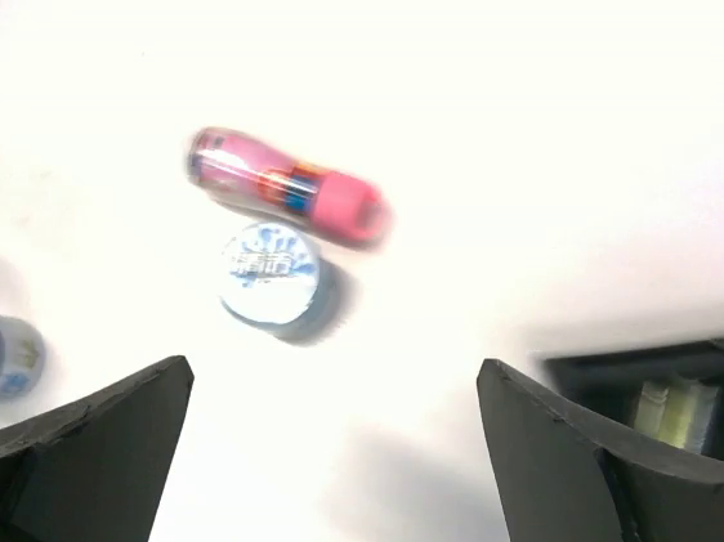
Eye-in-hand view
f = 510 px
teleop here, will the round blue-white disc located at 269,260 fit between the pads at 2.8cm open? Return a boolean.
False
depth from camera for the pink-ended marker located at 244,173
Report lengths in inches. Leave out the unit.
13.0
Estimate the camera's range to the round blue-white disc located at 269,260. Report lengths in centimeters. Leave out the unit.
29.3
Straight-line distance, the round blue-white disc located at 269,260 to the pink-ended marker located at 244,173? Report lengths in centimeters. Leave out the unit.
7.6
